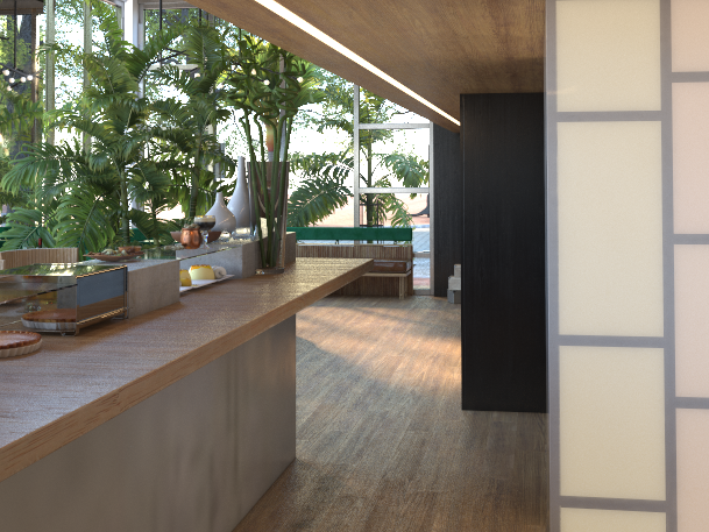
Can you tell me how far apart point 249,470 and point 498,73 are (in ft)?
7.58

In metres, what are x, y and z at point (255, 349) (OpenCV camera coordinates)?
(-0.45, 0.38, 4.83)

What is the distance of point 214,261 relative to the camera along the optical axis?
461 centimetres

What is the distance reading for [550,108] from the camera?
3.00 m

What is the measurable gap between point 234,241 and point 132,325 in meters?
1.63

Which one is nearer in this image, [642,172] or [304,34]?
[642,172]

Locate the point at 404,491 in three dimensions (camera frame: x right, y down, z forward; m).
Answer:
(0.24, 1.06, 5.07)

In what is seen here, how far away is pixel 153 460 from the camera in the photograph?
359 centimetres

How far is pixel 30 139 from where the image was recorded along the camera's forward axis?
1020 cm

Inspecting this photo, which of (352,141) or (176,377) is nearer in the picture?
(176,377)

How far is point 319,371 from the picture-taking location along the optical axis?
8058 millimetres

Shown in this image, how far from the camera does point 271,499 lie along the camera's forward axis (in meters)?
4.96

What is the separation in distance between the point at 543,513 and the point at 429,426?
1.64 m

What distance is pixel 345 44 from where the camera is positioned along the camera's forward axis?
160 inches

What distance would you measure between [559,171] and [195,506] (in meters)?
1.97

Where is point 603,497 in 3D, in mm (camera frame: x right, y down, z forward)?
(719, 660, 3076)

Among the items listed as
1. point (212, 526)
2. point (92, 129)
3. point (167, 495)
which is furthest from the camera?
point (92, 129)

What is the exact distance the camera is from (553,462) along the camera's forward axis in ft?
10.1

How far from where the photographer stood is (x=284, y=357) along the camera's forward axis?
5.38 meters

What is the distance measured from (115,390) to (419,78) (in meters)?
3.62

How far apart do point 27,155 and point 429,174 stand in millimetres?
5055

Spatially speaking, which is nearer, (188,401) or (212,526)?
(188,401)

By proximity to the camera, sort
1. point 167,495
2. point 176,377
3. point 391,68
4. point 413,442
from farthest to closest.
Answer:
point 413,442 → point 391,68 → point 167,495 → point 176,377
